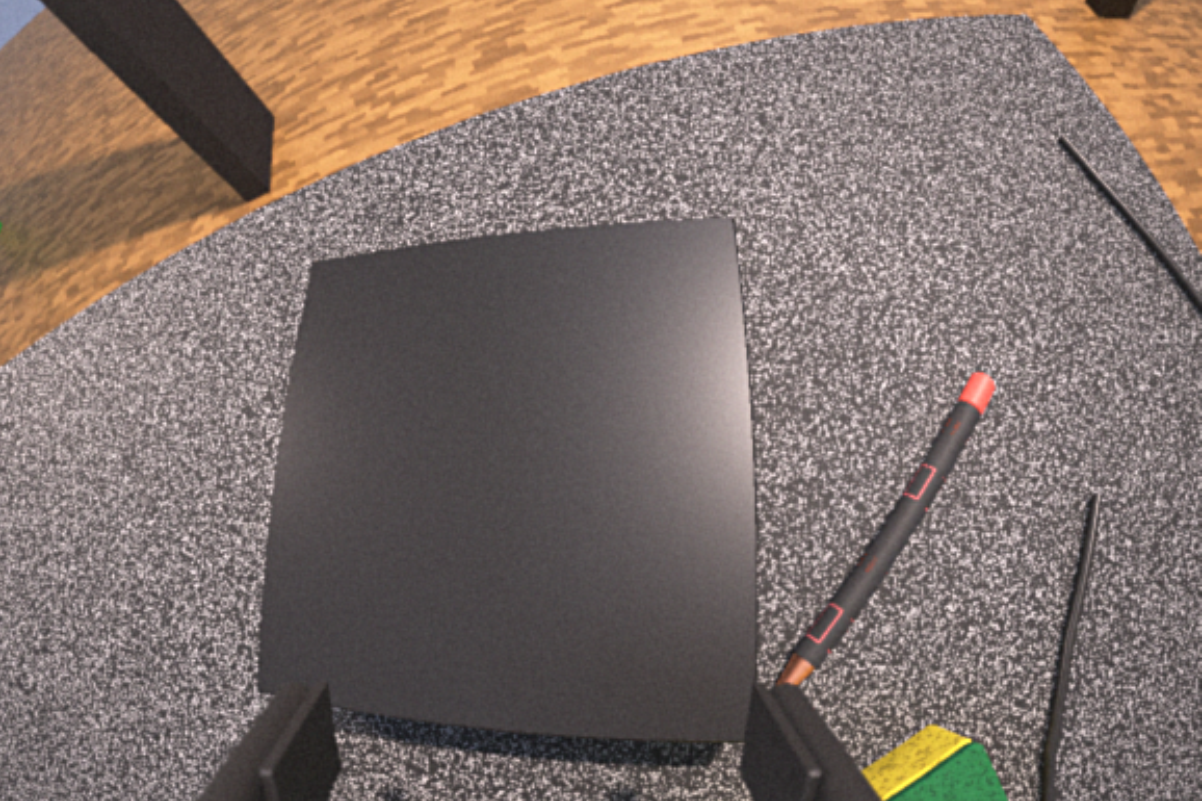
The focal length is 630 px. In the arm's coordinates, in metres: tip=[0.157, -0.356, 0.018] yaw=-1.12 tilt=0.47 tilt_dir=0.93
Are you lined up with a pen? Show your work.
Pen: pixel (891, 533)
Spot straight below the gripper: (603, 685)
Error right in the image ≈ 0.096 m
Error up in the image ≈ 0.041 m
Image right, in the arm's axes = (cos(yaw), sin(yaw)) = (cos(-1.12), sin(-1.12)) = (0.436, -0.900)
Image up, in the arm's axes = (-sin(yaw), cos(yaw)) = (0.900, 0.436)
Move = error right · image right + error up · image up = 0.096 · (0.436, -0.900) + 0.041 · (0.900, 0.436) = (0.079, -0.069) m
New position = tip + move = (0.157, -0.356) + (0.079, -0.069) = (0.236, -0.425) m
Distance to move = √(0.079² + (-0.069)²) = 0.105 m
Lined up (within 0.02 m)? 0.105 ≥ 0.02, so no
